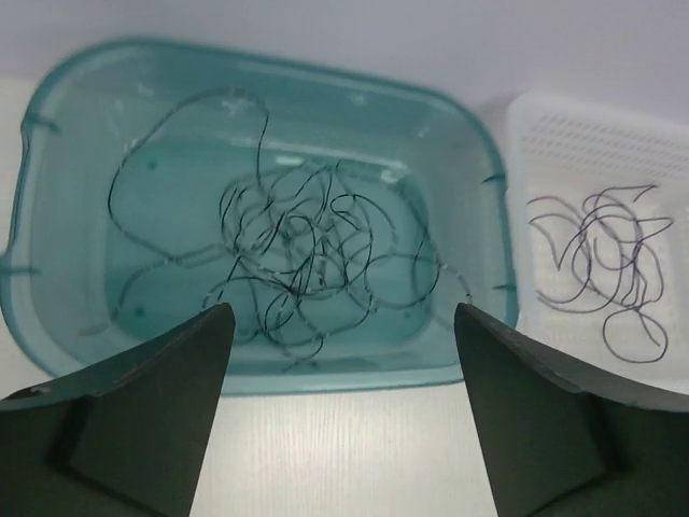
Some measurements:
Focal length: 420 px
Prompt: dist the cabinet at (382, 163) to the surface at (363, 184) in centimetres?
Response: The camera can't see the cabinet from here.

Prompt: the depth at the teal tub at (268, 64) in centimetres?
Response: 33.2 cm

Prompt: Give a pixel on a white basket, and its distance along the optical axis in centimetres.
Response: (581, 108), 37.9 cm

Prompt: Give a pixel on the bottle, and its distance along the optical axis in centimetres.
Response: I can't see the bottle here.

